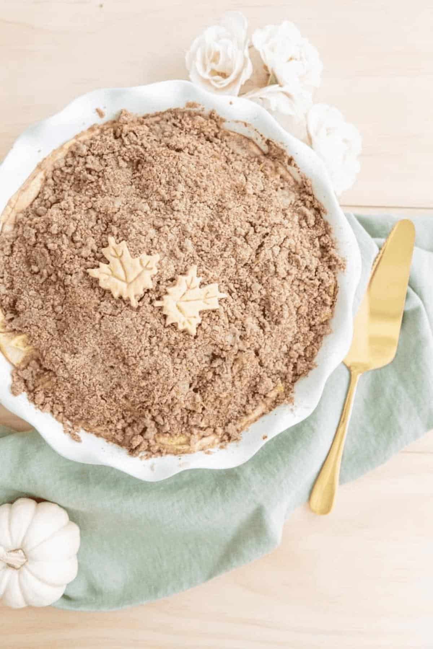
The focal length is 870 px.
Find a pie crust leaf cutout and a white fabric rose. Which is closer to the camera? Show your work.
Pie crust leaf cutout: pixel (125, 272), depth ≈ 61.6 cm
White fabric rose: pixel (335, 144), depth ≈ 72.4 cm
Compare the depths: 61.6 < 72.4
Answer: pie crust leaf cutout
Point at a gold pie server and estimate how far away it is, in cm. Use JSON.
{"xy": [369, 343], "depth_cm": 75.0}
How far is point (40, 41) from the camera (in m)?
0.768
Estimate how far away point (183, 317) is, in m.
0.623
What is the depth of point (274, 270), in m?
0.643
